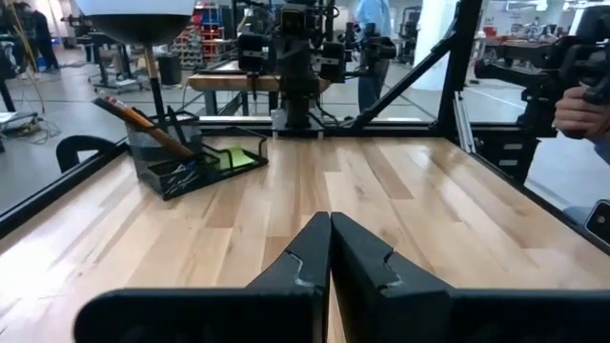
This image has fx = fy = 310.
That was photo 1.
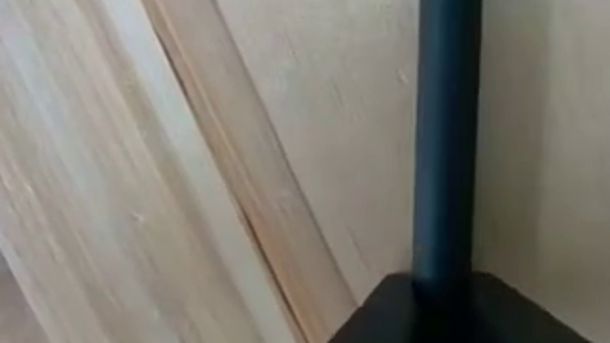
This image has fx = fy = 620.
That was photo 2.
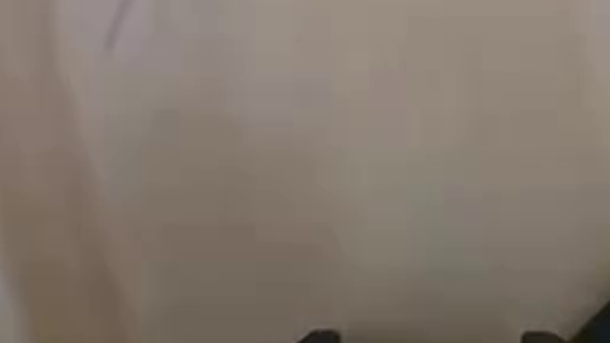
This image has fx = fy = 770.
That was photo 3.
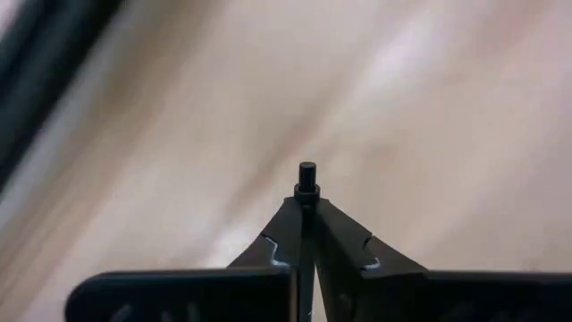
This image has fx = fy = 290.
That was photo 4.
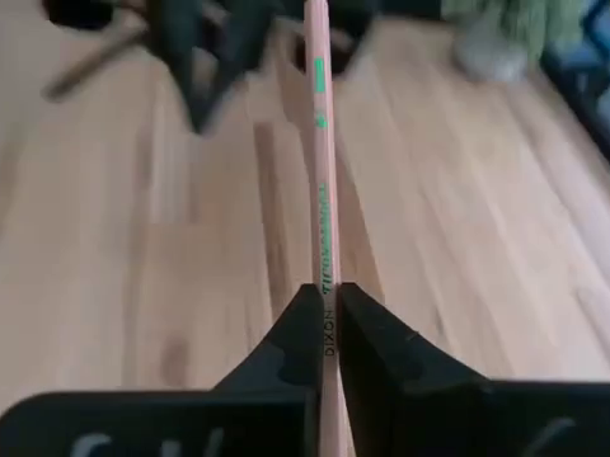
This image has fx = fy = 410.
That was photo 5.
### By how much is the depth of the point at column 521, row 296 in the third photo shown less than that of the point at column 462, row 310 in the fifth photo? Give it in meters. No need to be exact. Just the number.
0.2

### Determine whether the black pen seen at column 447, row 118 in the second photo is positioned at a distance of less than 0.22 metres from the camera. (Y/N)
Y

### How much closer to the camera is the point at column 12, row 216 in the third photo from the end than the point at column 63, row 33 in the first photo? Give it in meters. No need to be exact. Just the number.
4.5

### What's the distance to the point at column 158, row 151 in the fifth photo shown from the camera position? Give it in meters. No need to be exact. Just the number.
0.3

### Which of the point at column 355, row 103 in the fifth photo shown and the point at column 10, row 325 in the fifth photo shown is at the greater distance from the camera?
point at column 355, row 103 in the fifth photo shown

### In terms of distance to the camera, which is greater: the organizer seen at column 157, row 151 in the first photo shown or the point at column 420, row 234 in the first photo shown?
organizer seen at column 157, row 151 in the first photo shown

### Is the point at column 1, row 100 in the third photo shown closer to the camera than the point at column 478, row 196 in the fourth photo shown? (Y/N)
Y

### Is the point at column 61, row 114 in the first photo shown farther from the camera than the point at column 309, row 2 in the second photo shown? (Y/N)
Y

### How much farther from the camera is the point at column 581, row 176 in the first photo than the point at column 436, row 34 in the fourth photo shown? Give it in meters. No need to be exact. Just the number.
2.5

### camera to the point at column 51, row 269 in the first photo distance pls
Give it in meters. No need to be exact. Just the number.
0.3

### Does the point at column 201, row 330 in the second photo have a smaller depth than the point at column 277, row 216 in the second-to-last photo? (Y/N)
N

